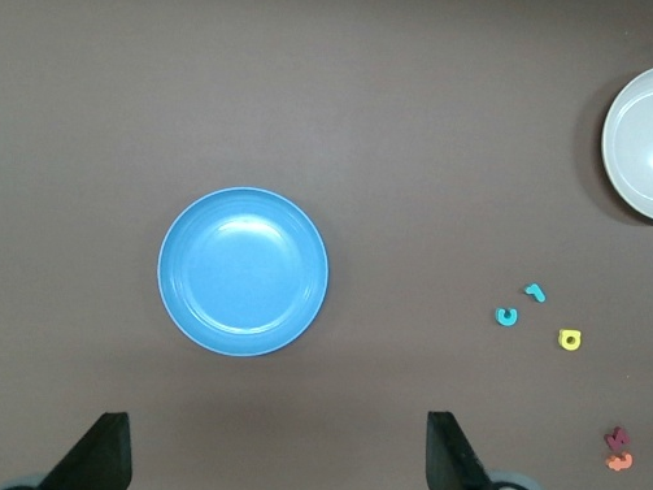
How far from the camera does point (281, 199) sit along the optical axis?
23.16 inches

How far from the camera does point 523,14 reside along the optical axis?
2.067 ft

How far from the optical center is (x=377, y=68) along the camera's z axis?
24.27 inches

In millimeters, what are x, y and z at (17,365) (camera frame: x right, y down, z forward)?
(-372, 145, 594)

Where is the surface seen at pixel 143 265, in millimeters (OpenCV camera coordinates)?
(-221, 25, 602)

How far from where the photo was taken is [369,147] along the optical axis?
619 mm

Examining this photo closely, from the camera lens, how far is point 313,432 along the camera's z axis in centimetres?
62.3

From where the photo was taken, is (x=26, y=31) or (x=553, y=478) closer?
(x=26, y=31)

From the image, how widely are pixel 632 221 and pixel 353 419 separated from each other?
43.2 centimetres

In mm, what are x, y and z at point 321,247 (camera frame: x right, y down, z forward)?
(-6, 3, 590)

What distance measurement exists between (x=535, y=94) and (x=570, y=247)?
0.650 ft

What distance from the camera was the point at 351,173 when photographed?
24.32 inches

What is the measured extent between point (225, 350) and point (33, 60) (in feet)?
1.368

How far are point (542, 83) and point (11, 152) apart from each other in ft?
2.159

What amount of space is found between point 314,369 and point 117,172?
1.112 ft

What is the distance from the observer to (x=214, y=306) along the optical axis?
0.602m

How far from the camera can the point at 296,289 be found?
23.89 inches

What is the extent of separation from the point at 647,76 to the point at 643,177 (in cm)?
12.7

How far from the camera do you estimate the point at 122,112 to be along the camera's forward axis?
0.595 m
